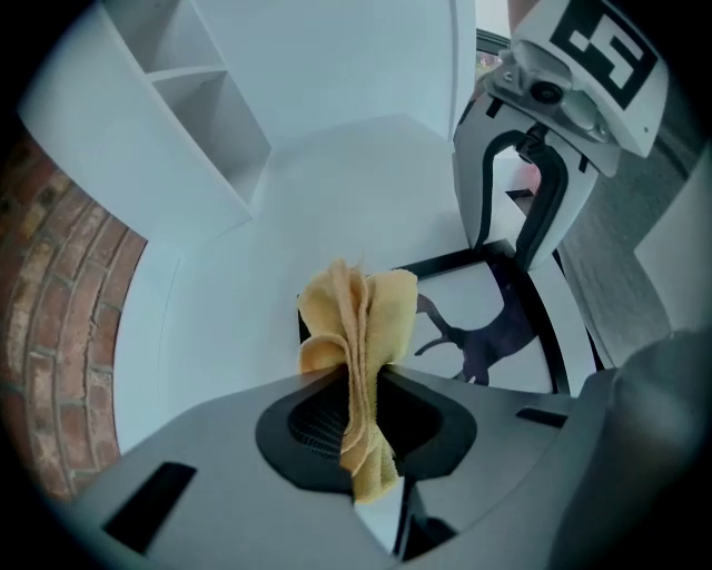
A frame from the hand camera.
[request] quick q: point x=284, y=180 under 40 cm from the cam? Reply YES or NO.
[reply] YES
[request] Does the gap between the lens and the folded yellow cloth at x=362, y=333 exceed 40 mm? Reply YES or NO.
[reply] YES
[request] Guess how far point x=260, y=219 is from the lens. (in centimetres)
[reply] Depth: 22 cm.
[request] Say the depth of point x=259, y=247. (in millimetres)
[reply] 196 mm.
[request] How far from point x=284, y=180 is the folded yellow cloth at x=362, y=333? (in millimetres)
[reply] roughly 299 mm
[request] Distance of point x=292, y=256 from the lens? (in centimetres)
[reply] Its depth is about 18 cm.
